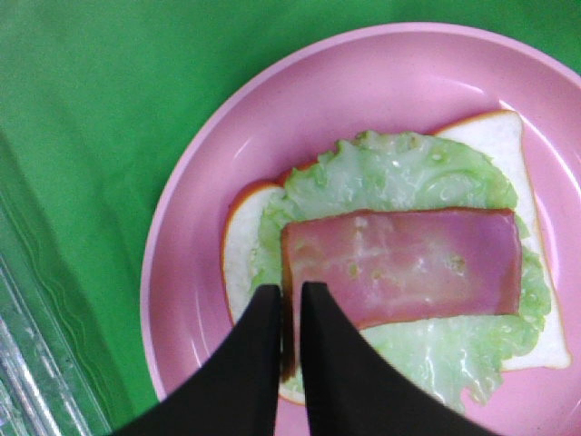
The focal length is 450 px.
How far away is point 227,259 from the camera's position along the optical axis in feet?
0.567

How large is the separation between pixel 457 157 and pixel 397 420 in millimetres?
133

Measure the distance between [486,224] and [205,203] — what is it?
108 mm

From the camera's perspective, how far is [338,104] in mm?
185

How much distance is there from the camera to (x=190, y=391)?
0.071 metres

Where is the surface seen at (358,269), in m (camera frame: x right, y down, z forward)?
(0.026, 0.026, 0.166)

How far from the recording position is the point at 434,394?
17.8 cm

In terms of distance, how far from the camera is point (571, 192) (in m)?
0.193

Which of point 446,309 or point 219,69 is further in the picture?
point 219,69

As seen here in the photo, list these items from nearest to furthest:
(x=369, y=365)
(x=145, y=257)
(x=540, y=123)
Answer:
(x=369, y=365) → (x=145, y=257) → (x=540, y=123)

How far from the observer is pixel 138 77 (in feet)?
0.647

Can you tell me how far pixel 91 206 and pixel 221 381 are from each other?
14.5 centimetres

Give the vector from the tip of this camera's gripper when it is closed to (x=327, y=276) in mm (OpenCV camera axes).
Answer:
(14, -3, 44)

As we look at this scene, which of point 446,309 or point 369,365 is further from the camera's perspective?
point 446,309

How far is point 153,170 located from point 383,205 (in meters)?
0.100

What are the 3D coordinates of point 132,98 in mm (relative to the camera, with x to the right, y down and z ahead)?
(-69, -44, 197)

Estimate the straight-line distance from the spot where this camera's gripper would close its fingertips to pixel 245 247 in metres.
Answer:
0.055

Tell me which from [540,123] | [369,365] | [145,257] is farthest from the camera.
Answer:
[540,123]

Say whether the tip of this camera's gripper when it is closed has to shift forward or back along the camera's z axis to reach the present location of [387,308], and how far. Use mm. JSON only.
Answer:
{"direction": "forward", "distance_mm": 48}

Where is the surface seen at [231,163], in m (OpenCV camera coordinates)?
(-0.023, -0.014, 0.180)

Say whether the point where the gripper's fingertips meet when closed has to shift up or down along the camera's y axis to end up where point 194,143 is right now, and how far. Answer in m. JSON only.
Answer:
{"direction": "up", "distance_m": 0.051}

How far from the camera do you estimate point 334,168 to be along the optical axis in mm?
174

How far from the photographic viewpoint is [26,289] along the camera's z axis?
193 mm

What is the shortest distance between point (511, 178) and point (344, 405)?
0.145 meters

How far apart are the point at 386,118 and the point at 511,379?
0.422ft

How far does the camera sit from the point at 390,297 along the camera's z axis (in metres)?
0.168

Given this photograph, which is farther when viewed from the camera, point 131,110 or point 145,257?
point 131,110
